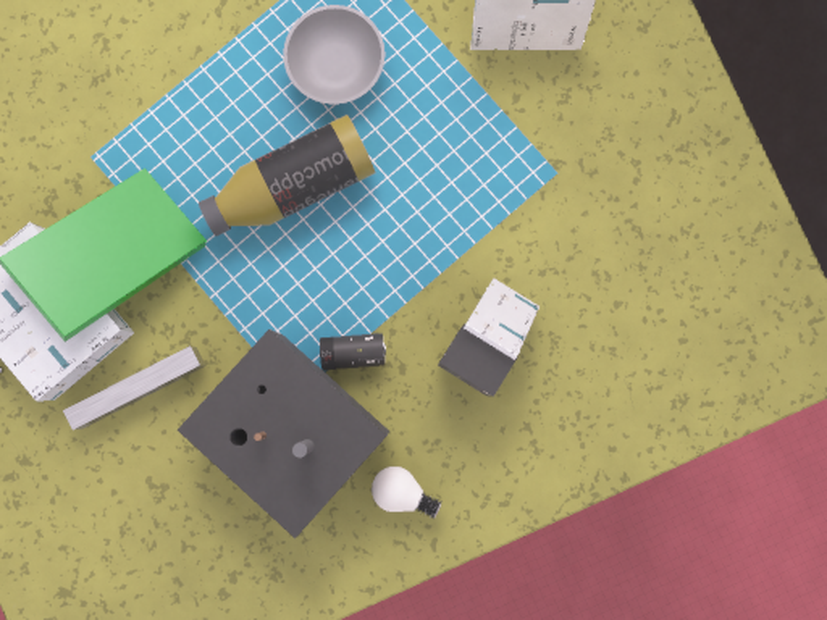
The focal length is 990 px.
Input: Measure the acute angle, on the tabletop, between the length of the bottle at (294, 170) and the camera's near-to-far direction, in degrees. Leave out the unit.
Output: 64
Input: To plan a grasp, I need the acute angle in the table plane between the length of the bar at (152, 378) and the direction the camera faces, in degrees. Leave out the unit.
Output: 63
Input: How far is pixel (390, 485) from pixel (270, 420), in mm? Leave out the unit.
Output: 110
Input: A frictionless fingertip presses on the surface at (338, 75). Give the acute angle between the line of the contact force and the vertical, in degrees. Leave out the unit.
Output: 0
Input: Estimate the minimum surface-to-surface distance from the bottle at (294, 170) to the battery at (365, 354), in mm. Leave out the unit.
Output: 98
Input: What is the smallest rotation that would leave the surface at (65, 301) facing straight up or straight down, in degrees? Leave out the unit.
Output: 23
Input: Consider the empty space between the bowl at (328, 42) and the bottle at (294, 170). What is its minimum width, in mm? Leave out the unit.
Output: 12
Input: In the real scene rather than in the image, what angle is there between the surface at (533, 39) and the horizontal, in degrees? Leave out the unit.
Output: 78
